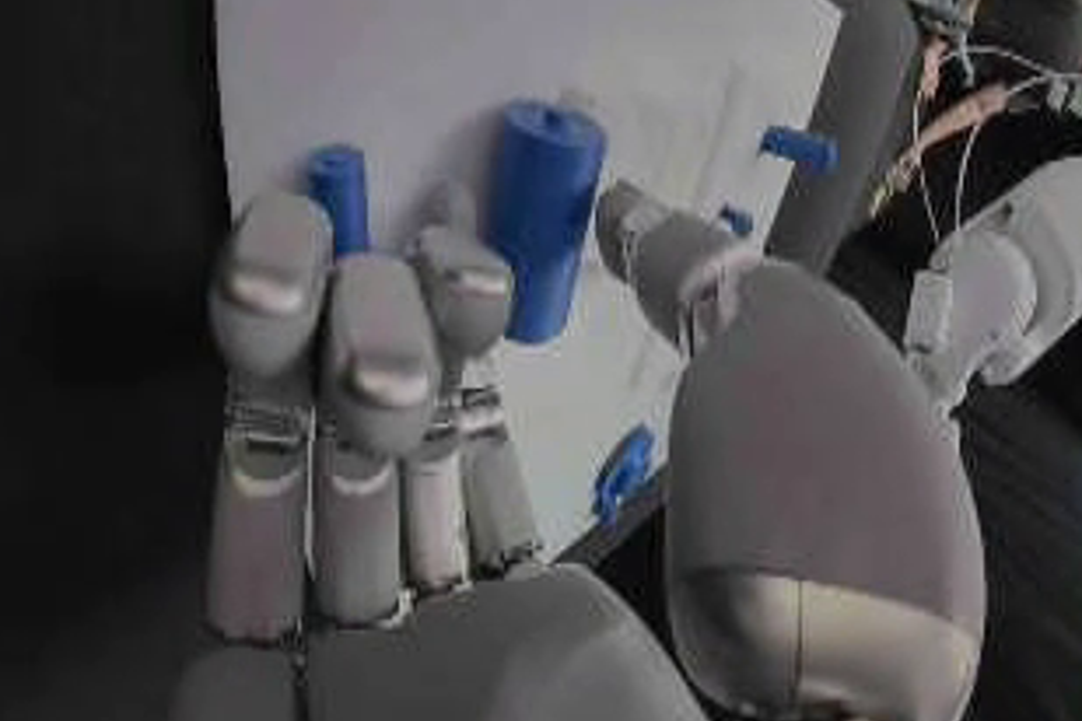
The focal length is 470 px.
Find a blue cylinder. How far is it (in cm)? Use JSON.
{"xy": [544, 176], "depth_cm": 13.7}
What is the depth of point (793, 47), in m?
0.259
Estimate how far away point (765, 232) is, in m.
0.367
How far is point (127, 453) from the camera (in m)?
0.108
